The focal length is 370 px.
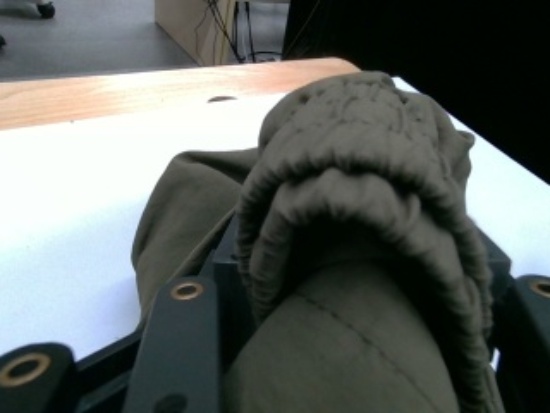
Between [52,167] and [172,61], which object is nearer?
[52,167]

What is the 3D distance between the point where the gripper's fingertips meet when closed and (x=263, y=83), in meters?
0.36

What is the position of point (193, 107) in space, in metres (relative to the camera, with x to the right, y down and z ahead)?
(-0.071, -0.087, 0.334)

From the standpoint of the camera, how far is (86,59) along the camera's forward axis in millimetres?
1502

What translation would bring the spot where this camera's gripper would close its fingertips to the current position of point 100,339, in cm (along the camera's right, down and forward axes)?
(-10.0, 5.5, 6.8)

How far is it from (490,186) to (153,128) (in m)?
0.32

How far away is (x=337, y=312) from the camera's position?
60 mm

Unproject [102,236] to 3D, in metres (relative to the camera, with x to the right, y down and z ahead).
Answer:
(-0.098, 0.017, 0.221)

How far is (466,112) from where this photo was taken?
1.07 m

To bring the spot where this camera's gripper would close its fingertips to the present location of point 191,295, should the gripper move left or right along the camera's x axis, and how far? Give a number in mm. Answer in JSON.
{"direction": "left", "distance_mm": 35}

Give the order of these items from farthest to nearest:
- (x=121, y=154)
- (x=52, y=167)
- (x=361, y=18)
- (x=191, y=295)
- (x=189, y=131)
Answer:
1. (x=361, y=18)
2. (x=189, y=131)
3. (x=121, y=154)
4. (x=52, y=167)
5. (x=191, y=295)

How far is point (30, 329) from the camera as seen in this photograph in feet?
0.58

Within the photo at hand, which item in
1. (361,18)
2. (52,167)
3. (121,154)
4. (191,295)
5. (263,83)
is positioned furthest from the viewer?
(361,18)

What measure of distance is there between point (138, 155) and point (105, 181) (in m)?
0.03

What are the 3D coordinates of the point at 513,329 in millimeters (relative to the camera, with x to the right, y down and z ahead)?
(45, 23, 67)

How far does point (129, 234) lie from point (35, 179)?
7.1 centimetres

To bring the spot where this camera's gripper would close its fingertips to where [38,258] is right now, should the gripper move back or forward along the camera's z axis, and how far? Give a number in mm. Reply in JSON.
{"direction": "forward", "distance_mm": 91}

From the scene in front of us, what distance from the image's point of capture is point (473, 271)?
6.4 centimetres

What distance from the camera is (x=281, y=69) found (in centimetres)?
47.2

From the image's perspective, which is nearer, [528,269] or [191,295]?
[191,295]

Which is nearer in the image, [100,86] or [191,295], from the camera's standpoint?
[191,295]

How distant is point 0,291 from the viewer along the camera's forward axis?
0.615ft

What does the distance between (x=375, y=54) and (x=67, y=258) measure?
1.36 metres

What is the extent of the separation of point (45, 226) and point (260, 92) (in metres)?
0.27

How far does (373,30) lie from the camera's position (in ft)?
4.29

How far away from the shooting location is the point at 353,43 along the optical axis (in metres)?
1.35

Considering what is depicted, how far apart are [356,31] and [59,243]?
134.1cm
